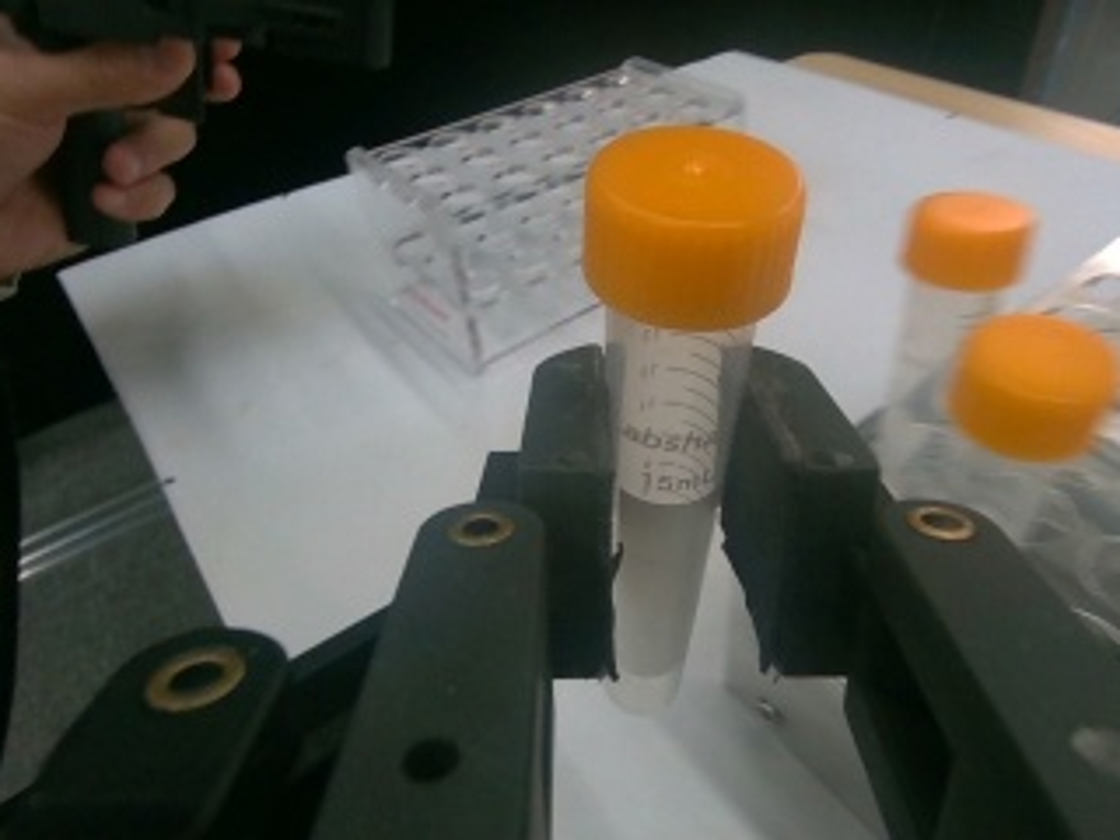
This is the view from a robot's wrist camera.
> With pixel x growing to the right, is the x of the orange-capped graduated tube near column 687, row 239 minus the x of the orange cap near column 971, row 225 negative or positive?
negative
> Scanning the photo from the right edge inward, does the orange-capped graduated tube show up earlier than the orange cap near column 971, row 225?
no
